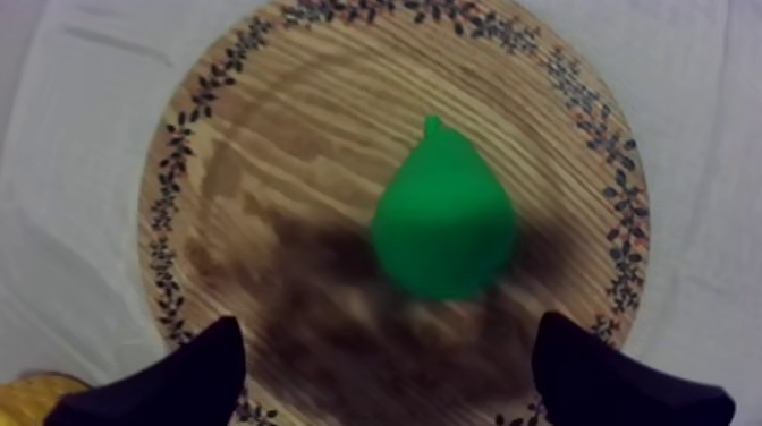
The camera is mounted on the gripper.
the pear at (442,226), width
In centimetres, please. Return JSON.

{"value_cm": 6.6}

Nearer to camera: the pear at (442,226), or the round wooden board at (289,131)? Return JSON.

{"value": "pear"}

